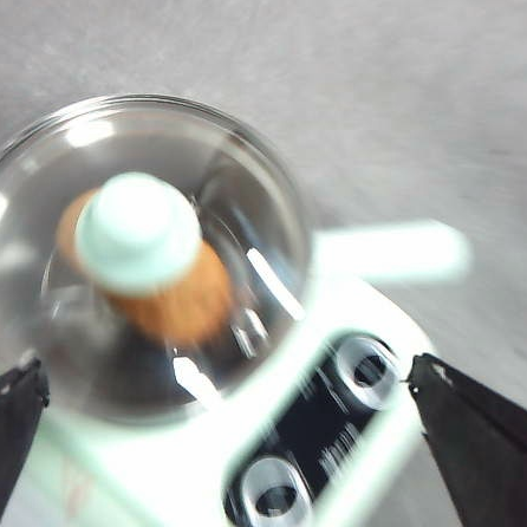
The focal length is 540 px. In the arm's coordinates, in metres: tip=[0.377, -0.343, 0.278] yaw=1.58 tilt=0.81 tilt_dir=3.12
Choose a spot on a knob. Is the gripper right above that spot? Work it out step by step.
Knob: pixel (140, 232)
Going straight down, the gripper lands at: (225, 448)
Gap right in the image ≈ -0.033 m
Gap up in the image ≈ 0.065 m
Image right, in the arm's axes = (cos(yaw), sin(yaw)) = (cos(1.58), sin(1.58)) = (-0.009, 1.000)
Image up, in the arm's axes = (-sin(yaw), cos(yaw)) = (-1.000, -0.009)
Move = gap right × image right + gap up × image up = -0.033 × (-0.009, 1.000) + 0.065 × (-1.000, -0.009) = (-0.065, -0.034) m
New position = tip + move = (0.377, -0.343) + (-0.065, -0.034) = (0.312, -0.377) m
Distance to move = √((-0.065)² + (-0.034)²) = 0.073 m
Lined up (within 0.02 m)? 0.073 ≥ 0.02, so no
